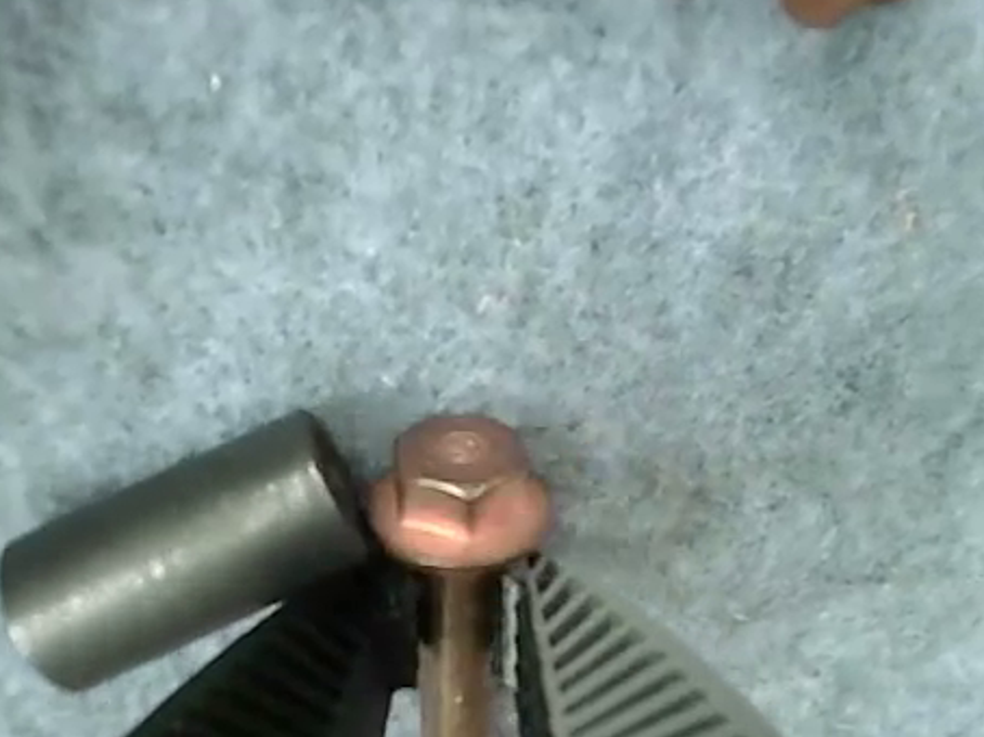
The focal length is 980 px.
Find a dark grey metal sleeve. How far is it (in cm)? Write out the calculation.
Pixel: (174, 551)
Opposite edges: (147, 480), (216, 630)
Size in the image = √((216 − 147)² + (630 − 480)²) = 165 px
True size ≈ 1.7 cm
Depth = focal length × true size / size in the image = 980 × 1.7 / 165 = 10.1 cm
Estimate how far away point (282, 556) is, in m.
0.099
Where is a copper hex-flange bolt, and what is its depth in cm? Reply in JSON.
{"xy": [451, 649], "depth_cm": 11.6}
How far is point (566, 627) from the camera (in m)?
0.108
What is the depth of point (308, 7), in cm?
8.9
